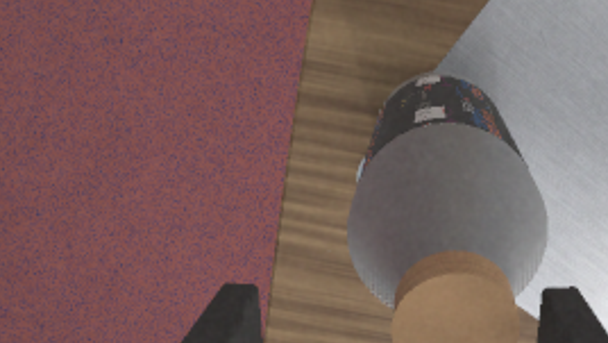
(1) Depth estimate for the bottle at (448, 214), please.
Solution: approximately 17.4 cm
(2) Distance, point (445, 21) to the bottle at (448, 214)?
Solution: approximately 17.0 cm
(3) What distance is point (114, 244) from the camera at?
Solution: approximately 124.4 cm
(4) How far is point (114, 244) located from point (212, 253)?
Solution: approximately 19.5 cm
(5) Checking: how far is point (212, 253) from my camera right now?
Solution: approximately 121.1 cm
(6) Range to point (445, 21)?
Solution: approximately 31.8 cm
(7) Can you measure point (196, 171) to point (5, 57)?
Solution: approximately 42.8 cm
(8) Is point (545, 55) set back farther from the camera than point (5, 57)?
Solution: no
